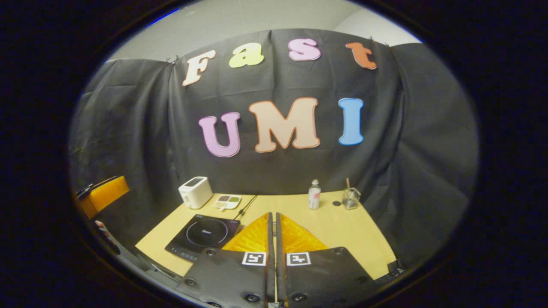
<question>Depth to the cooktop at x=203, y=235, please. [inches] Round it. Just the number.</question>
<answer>15</answer>
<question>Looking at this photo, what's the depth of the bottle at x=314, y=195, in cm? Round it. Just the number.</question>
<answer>64</answer>
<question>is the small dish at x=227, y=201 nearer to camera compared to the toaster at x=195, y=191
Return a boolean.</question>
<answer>false</answer>
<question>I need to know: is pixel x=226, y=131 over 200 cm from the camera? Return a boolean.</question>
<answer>false</answer>
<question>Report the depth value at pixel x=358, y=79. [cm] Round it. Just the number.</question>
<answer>60</answer>
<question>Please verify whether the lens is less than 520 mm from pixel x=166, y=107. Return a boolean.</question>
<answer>false</answer>
